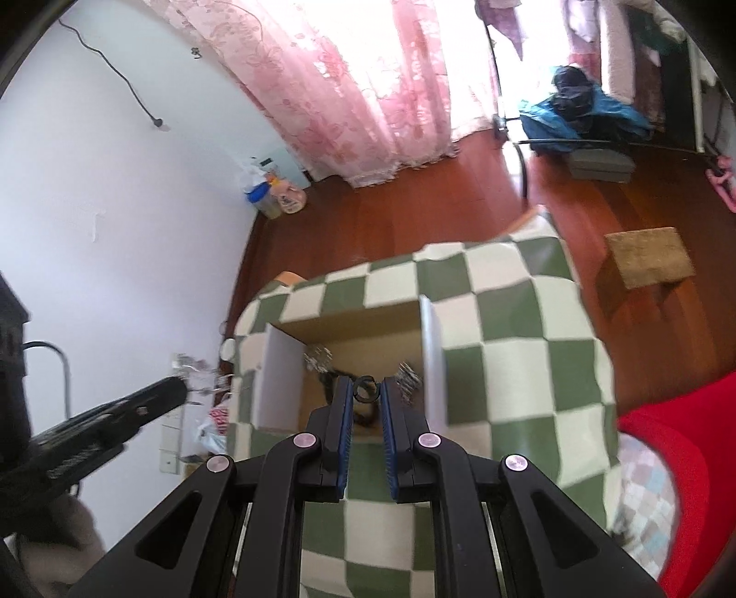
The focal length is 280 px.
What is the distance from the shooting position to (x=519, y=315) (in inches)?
10.89

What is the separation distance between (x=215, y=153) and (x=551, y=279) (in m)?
1.493

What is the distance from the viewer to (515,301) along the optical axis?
0.288 metres

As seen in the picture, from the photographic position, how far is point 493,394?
0.246 meters

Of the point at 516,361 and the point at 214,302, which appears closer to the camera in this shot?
the point at 516,361

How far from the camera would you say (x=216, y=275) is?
43.87 inches

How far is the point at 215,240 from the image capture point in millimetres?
1124

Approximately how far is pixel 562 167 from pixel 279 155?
133.9 cm

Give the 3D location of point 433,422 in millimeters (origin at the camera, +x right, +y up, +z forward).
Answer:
(50, -81, 195)

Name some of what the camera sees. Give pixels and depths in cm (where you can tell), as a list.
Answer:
- box [350, 329]: 30.9 cm
- small dark ring [367, 389]

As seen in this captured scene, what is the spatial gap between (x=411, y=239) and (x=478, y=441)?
850 millimetres

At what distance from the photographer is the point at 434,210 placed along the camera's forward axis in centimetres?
100.3

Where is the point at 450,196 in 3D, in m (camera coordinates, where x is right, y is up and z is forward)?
(0.326, 0.451, 1.001)

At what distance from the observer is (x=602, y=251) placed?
2.167 ft

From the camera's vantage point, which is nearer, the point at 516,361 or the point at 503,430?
the point at 503,430

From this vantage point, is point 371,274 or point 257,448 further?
point 371,274

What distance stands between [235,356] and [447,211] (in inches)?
34.05

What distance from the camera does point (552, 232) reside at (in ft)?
1.110
